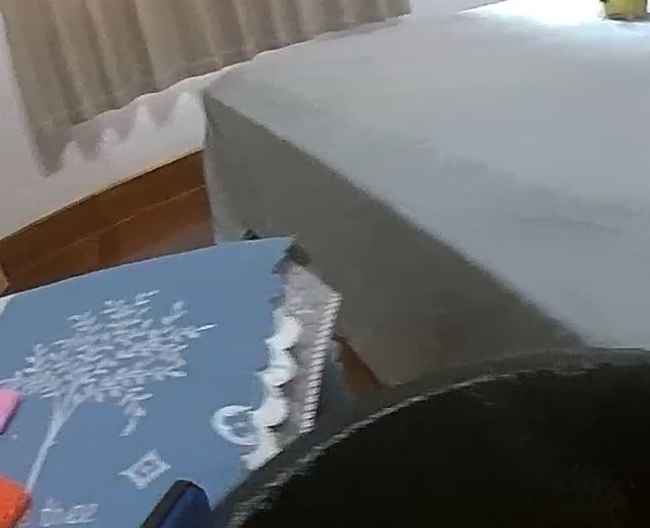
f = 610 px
Estimate the camera's range to point (284, 456).
A) 1841 millimetres
B) 995 millimetres
C) 538 millimetres
D) 291 millimetres
Answer: D) 291 millimetres
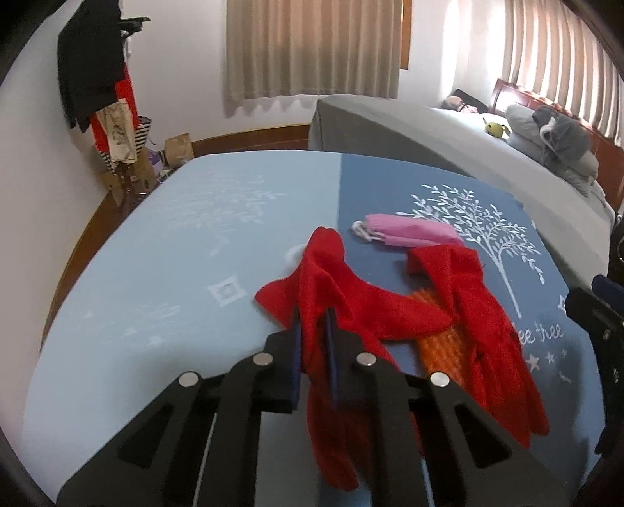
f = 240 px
Estimate the camera's range to point (453, 330).
A) 63 millimetres
B) 130 millimetres
Answer: B) 130 millimetres
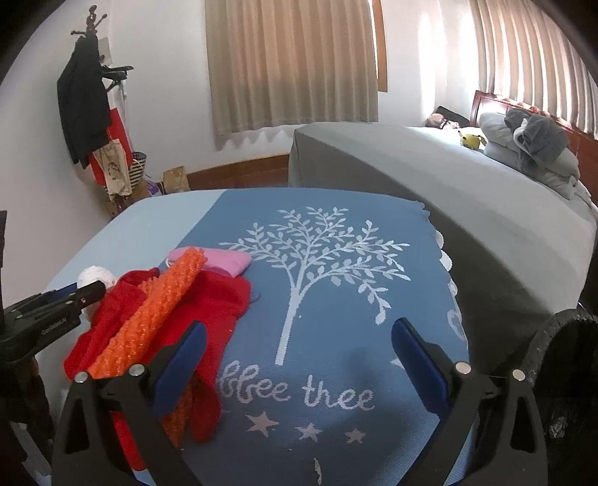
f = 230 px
Estimate the camera's range to point (465, 378).
A) 9 millimetres
B) 16 millimetres
C) 30 millimetres
D) 56 millimetres
Answer: D) 56 millimetres
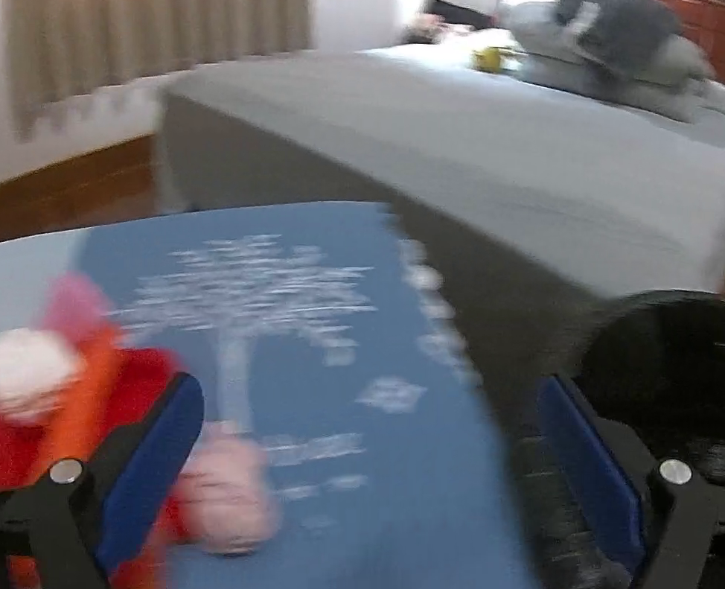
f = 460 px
Estimate the camera's range to point (475, 71).
A) 2536 millimetres
B) 1557 millimetres
Answer: B) 1557 millimetres
